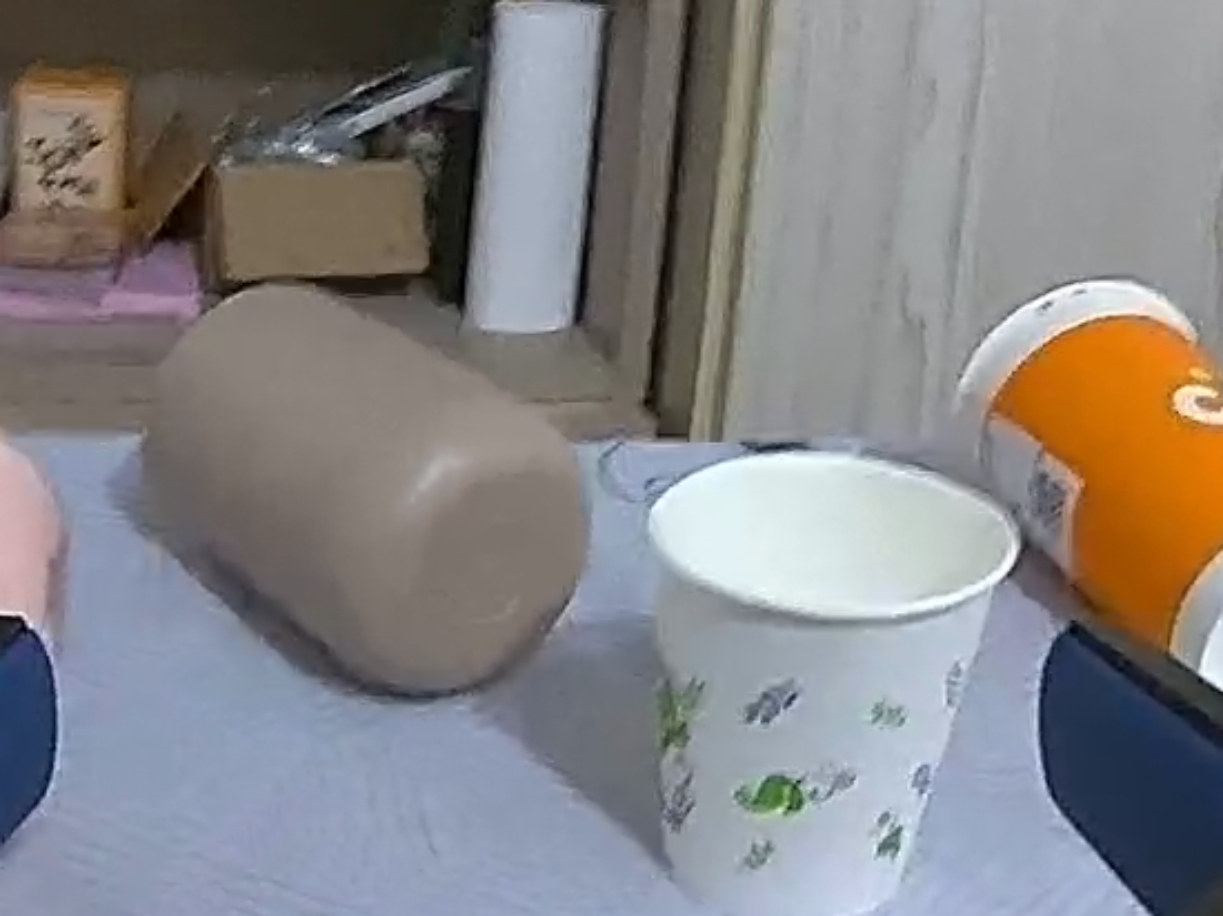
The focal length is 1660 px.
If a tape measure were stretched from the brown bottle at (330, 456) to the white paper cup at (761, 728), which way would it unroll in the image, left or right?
right

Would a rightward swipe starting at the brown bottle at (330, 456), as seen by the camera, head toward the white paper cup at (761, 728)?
yes

